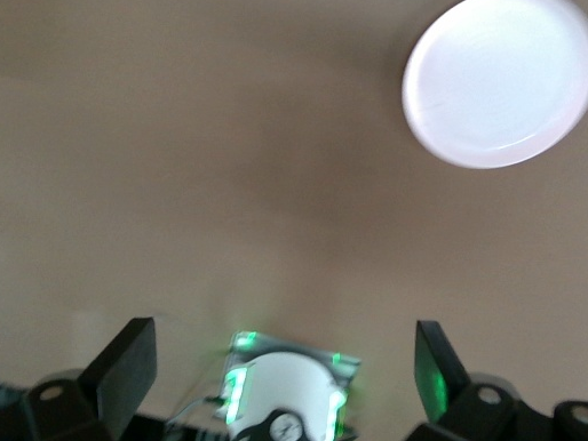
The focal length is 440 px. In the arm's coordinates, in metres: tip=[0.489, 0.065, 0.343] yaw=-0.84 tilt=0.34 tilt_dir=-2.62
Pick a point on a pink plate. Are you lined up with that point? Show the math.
Pink plate: at (501, 75)
Where the gripper would land: (327, 85)
Gap right in the image ~ 0.179 m
Gap up in the image ~ 0.013 m
Image right, in the arm's axes = (cos(yaw), sin(yaw)) = (cos(-0.84), sin(-0.84)) = (0.667, -0.745)
Image up, in the arm's axes = (-sin(yaw), cos(yaw)) = (0.745, 0.667)
Move = gap right * image right + gap up * image up = 0.179 * (0.667, -0.745) + 0.013 * (0.745, 0.667) = (0.129, -0.125) m
Goal = tip + move = (0.489, 0.065) + (0.129, -0.125) = (0.618, -0.060) m
Length of the move = sqrt(0.129**2 + (-0.125)**2) = 0.180 m
Lined up (within 0.02 m)? 0.180 >= 0.02, so no
